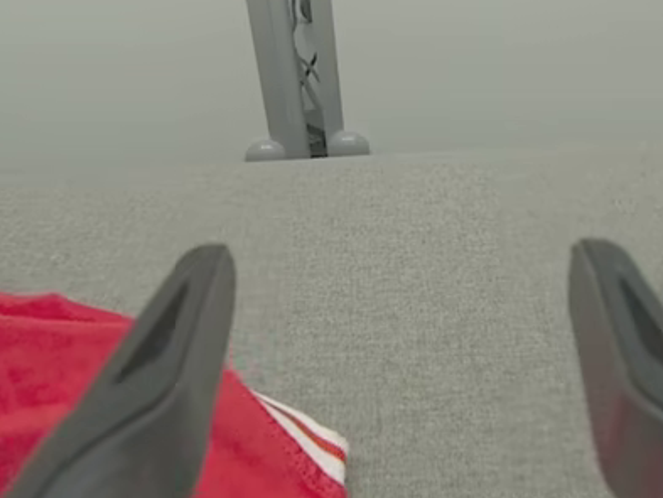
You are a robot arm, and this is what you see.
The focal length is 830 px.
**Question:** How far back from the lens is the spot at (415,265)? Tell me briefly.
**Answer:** Estimated at 36.5 cm.

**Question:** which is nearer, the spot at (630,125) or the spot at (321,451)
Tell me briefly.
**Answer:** Looks like the spot at (321,451).

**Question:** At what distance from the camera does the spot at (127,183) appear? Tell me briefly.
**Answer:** 47.4 cm or so.

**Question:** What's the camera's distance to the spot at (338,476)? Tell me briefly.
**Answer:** 25.7 cm.

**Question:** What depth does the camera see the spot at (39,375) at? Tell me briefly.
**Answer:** Roughly 25.8 cm.

